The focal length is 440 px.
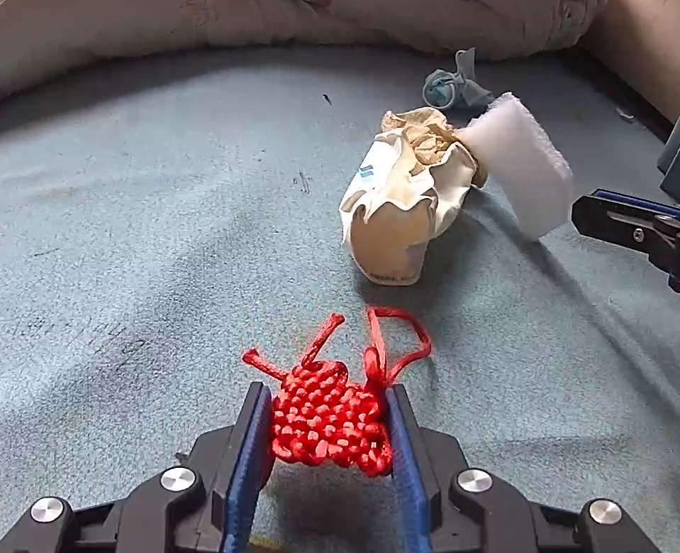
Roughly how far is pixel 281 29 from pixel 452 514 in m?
0.411

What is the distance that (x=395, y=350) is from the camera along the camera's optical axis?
164mm

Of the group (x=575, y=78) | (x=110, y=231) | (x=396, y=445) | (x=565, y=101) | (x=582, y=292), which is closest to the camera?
(x=396, y=445)

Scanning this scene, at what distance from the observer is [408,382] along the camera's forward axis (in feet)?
0.509

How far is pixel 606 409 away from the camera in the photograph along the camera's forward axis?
6.17 inches

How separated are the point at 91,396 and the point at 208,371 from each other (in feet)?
0.143

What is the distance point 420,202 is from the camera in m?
0.162

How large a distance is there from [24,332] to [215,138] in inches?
6.31

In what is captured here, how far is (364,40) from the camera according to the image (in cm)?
40.2

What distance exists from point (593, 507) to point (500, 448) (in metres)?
0.079

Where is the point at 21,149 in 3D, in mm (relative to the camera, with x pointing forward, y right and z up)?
(223, -207, 86)

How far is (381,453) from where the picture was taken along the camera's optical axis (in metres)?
0.104

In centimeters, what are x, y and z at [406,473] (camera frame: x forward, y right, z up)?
(8.4, 1.4, -4.1)

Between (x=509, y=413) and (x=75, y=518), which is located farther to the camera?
(x=509, y=413)

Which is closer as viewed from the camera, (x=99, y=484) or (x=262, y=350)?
(x=99, y=484)

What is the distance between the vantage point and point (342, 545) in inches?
4.41

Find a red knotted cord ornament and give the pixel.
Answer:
(328,424)

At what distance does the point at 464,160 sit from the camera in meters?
0.199
